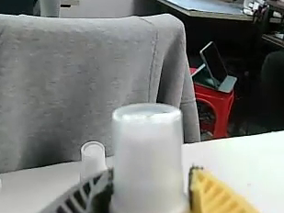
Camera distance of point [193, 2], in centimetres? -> About 224.0 centimetres.
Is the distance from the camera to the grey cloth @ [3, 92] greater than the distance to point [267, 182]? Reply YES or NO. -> NO
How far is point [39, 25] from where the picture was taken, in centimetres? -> About 48.1 centimetres from the camera.
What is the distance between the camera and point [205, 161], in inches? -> It's roughly 24.6 inches from the lens.
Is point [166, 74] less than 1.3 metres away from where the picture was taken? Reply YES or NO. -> YES
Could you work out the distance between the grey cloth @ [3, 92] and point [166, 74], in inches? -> Estimated: 9.9 inches.
